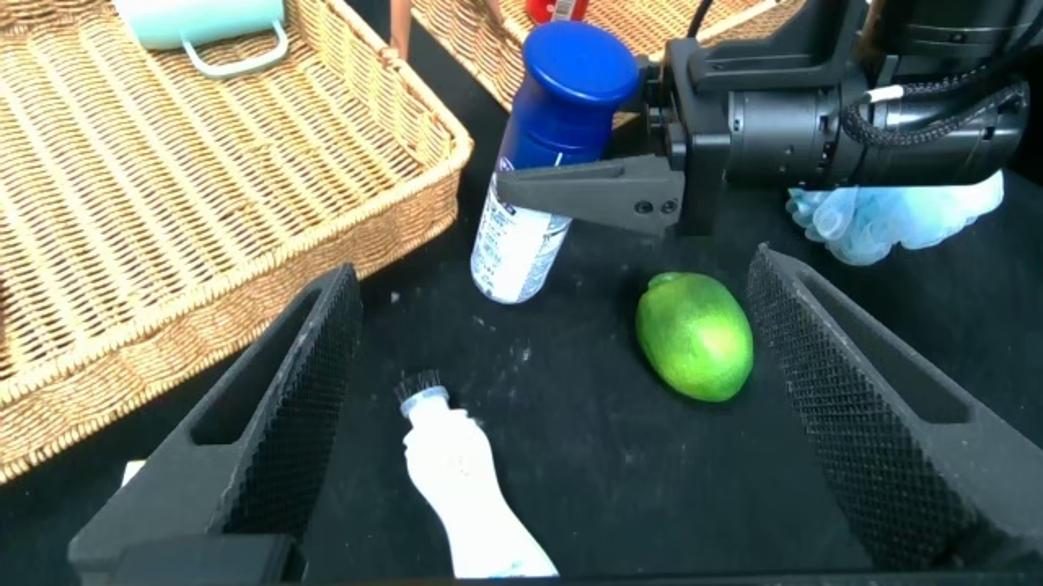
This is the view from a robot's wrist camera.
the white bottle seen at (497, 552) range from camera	9.5 inches
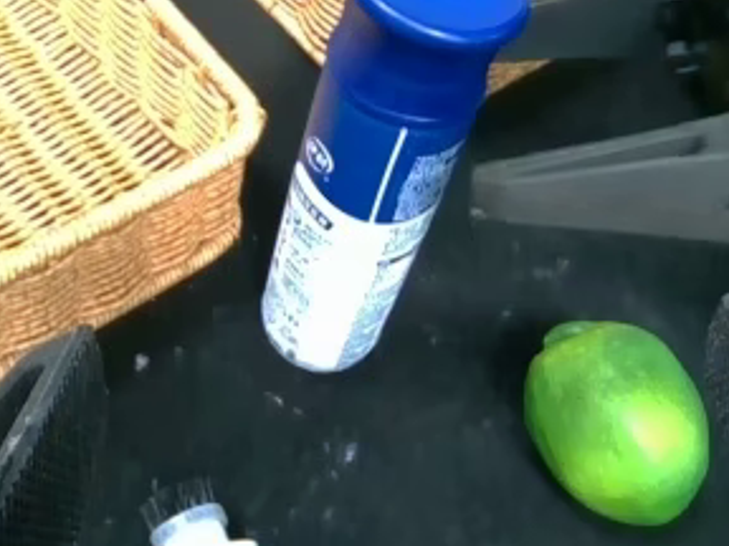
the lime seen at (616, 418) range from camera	11.6 inches
